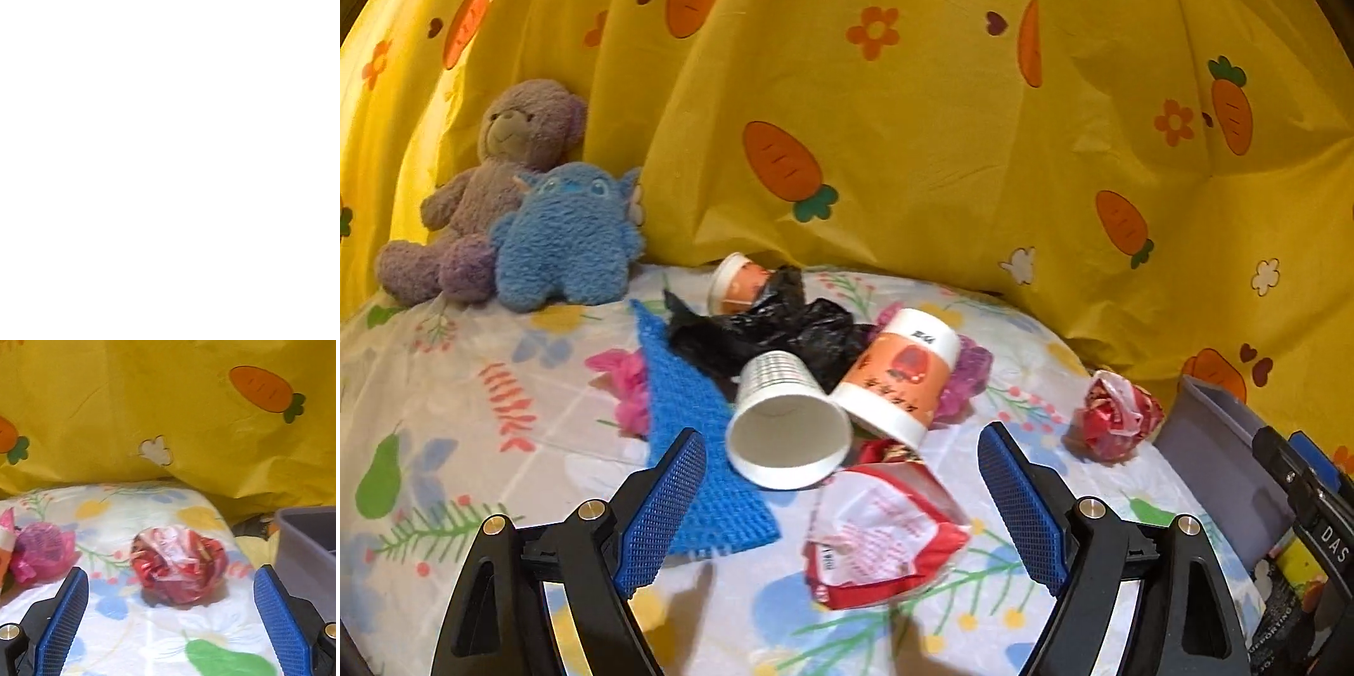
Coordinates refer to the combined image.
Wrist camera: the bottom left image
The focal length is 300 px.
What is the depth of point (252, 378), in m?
0.538
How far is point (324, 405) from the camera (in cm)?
54.4
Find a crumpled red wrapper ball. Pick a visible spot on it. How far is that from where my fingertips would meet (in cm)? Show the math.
Where the fingertips would meet: pixel (171, 581), depth ~ 12.9 cm
Crumpled red wrapper ball: pixel (179, 565), depth ~ 27.4 cm
Ahead = object depth - fingertip depth = 27.4 - 12.9 = 14.5 cm
Right of the fingertips ~ 0.9 cm
Down from the fingertips ~ 2.5 cm
Total distance = sqrt(ahead**2 + right**2 + down**2) = sqrt(14.5**2 + 0.9**2 + 2.5**2) = 14.7 cm
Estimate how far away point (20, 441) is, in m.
0.563
